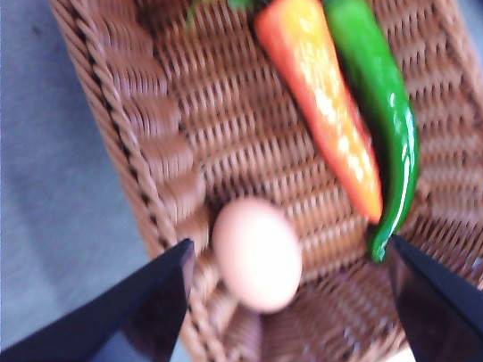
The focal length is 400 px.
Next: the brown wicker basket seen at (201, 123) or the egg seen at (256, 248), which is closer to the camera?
egg
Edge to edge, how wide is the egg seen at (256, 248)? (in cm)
4.2
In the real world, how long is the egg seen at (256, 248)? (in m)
0.060
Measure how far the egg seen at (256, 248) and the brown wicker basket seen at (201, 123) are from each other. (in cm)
8.0
